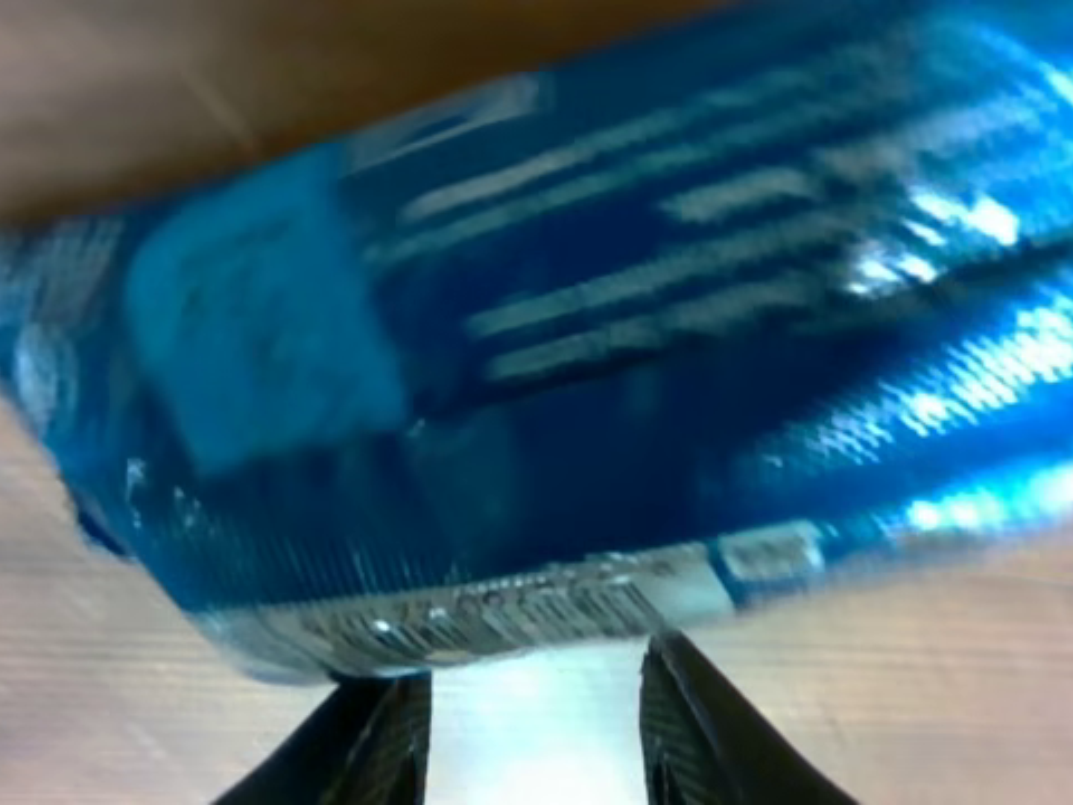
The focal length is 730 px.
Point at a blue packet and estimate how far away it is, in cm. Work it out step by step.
Pixel: (689, 334)
Opposite edges: (525, 74), (668, 624)
Apparent size = √((668 - 525)² + (624 - 74)²) = 568 px
Actual size ≈ 5.6 cm
Depth = focal length × actual size / apparent size = 730 × 5.6 / 568 = 7.2 cm
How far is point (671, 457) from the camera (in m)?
0.07
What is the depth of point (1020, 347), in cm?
6.6
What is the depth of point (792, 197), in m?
0.07
